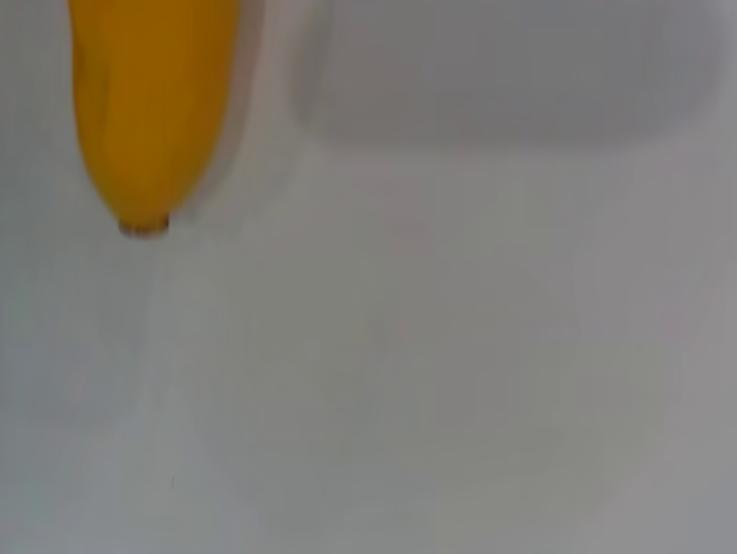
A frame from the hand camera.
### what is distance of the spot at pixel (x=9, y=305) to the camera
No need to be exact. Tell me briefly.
I'd say 11 inches.

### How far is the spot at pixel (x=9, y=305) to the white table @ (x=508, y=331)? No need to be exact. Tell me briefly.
Approximately 7 inches.

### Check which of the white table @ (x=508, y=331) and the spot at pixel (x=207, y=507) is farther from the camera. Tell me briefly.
The more distant is the spot at pixel (x=207, y=507).

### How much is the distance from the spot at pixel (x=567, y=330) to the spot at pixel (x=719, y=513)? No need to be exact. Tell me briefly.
It comes to 3 inches.

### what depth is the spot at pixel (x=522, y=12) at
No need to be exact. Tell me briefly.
I'd say 7 inches.

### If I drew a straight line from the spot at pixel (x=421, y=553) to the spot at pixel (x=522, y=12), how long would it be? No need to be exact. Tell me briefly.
They're about 8 inches apart.

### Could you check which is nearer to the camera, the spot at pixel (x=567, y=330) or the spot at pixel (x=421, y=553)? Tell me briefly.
It's the spot at pixel (x=567, y=330).

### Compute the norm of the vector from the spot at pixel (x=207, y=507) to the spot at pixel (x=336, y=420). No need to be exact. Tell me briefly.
Around 3 inches, point to point.

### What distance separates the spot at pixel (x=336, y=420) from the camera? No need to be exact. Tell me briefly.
Estimated at 11 inches.

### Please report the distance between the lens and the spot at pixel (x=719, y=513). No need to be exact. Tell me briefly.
Looks like 10 inches.

